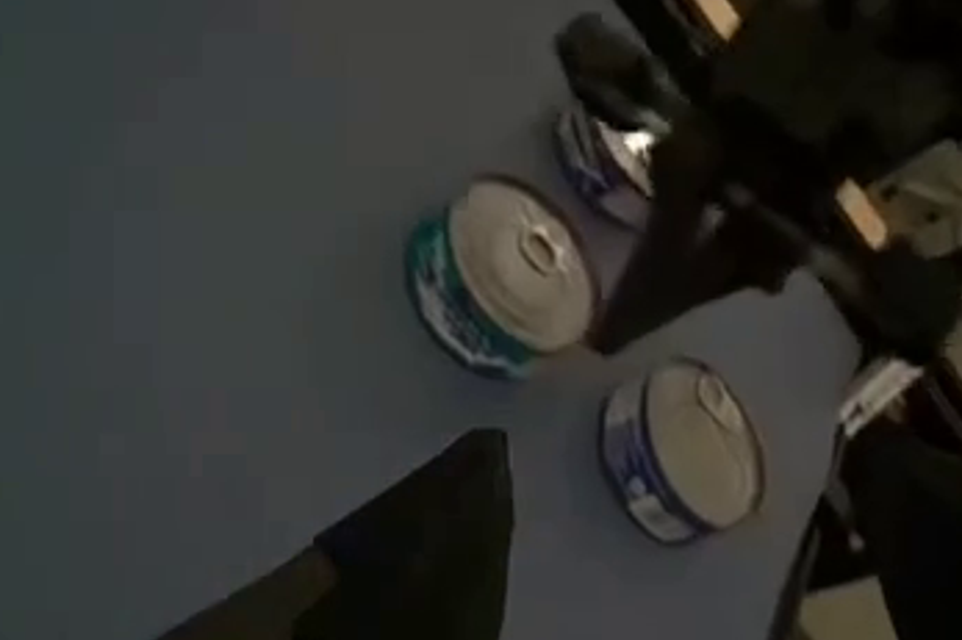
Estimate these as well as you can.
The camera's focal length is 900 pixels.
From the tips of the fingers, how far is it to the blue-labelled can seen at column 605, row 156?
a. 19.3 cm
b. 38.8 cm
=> b
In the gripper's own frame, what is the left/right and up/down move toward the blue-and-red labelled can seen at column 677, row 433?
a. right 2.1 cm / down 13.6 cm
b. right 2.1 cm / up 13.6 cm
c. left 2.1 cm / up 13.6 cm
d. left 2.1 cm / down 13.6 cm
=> a
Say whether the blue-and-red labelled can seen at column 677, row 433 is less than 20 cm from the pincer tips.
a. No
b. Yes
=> a
